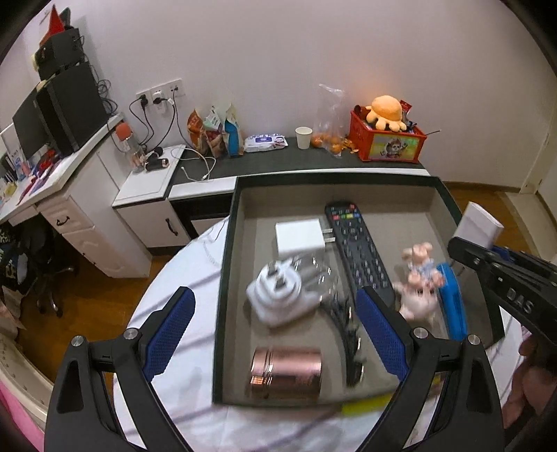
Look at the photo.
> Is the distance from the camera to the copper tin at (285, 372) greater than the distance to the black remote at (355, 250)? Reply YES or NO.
NO.
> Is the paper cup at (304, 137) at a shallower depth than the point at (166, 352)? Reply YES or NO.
NO.
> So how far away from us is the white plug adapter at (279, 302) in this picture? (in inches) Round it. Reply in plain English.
In this image, the depth of the white plug adapter at (279, 302) is roughly 6 in.
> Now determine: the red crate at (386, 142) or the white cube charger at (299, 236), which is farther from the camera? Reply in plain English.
When the red crate at (386, 142) and the white cube charger at (299, 236) are compared by camera distance, the farther is the red crate.
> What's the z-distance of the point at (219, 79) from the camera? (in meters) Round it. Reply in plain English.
In this image, the depth of the point at (219, 79) is roughly 0.75 m.
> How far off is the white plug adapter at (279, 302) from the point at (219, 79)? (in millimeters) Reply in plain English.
Measured point to point, the point at (219, 79) and the white plug adapter at (279, 302) are 948 mm apart.
